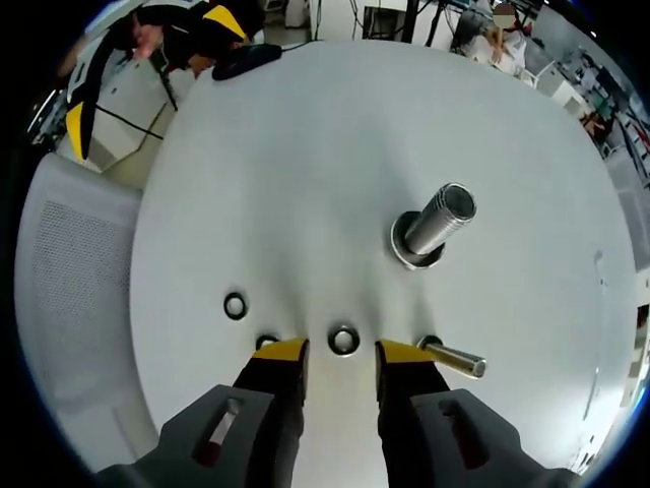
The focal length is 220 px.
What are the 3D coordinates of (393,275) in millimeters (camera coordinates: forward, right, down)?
(135, 39, 17)

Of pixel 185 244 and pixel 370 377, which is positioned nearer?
pixel 370 377

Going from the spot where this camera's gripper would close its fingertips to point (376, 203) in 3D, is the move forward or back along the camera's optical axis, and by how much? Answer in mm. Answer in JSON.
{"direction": "forward", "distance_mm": 24}

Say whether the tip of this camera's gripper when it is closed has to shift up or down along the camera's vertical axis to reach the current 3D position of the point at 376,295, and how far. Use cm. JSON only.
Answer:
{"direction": "up", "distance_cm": 3.2}

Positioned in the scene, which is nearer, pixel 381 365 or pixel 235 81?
pixel 381 365

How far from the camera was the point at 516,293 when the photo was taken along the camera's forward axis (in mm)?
126

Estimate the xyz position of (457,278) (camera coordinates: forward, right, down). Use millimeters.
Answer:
(132, 87, 21)

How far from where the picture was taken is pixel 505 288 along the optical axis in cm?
12.8

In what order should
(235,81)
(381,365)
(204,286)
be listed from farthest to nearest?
(235,81) → (204,286) → (381,365)

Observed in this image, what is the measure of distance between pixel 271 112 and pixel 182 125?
13.1 centimetres

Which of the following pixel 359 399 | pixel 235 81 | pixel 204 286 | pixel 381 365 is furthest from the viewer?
pixel 235 81

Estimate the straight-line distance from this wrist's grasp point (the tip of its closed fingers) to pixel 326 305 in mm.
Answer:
28

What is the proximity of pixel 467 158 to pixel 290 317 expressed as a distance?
0.203 m

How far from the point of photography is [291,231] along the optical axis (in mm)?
145

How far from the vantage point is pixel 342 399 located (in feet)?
0.371

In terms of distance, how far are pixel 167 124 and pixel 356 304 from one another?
0.333 m

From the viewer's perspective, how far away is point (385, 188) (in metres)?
0.153

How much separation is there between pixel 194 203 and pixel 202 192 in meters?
0.012

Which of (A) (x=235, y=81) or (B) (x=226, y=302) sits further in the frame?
(A) (x=235, y=81)

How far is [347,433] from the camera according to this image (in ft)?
0.344

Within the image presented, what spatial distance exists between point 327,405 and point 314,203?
138mm

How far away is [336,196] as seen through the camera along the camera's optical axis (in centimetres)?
15.2

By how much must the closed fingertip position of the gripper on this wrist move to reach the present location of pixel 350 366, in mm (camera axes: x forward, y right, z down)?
(-6, 7, 11)

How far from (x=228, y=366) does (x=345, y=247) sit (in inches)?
4.59

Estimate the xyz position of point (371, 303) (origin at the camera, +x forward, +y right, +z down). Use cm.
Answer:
(13.0, 2.4, 3.4)

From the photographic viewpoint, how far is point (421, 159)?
16.1 centimetres

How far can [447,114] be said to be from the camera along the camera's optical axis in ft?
0.593
